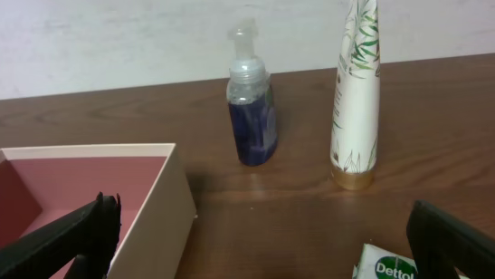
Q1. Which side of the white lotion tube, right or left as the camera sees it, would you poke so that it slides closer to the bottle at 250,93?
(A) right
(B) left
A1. A

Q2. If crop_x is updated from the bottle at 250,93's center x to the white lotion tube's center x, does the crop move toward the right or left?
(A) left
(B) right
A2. B

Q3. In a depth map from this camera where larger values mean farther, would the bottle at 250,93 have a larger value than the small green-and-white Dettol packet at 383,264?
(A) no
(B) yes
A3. B

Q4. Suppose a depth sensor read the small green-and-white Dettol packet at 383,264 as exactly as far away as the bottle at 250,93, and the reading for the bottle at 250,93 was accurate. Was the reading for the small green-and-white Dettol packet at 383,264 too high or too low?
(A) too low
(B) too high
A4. B

